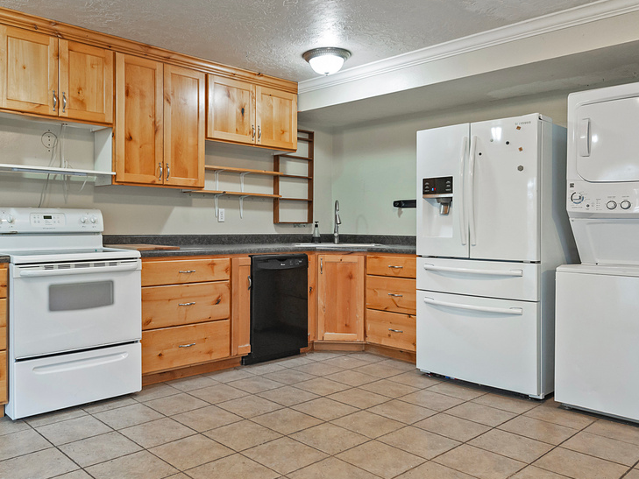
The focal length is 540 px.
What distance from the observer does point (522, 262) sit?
11.1 ft

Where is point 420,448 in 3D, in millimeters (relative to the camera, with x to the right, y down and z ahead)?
(465, 978, 2583)

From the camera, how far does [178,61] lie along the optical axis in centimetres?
385

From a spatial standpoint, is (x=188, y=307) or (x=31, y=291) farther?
(x=188, y=307)

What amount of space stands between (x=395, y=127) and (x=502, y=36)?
1.65m

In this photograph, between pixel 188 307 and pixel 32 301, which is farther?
pixel 188 307

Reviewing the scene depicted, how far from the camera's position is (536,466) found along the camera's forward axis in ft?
7.98

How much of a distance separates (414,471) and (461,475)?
0.19 meters

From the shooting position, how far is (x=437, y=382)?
3738 mm

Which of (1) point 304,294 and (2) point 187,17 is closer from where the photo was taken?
(2) point 187,17

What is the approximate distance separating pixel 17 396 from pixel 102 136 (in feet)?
5.75

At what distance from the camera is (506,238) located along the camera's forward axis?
3.43m

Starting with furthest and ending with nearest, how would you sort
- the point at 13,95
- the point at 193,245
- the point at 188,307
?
1. the point at 193,245
2. the point at 188,307
3. the point at 13,95

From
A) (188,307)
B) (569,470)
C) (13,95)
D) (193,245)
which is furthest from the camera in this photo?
(193,245)

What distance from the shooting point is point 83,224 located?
3395 mm

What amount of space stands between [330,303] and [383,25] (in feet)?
7.11

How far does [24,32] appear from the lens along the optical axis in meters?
3.08

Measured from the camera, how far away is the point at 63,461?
230 cm

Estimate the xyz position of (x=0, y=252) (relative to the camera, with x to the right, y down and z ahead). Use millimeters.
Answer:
(-1851, 76, 3014)

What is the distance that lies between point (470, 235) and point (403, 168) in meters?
1.60

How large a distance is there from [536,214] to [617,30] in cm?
107

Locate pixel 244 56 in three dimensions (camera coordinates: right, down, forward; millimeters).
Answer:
(-557, -1344, 3972)

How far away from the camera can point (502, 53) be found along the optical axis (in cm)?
357
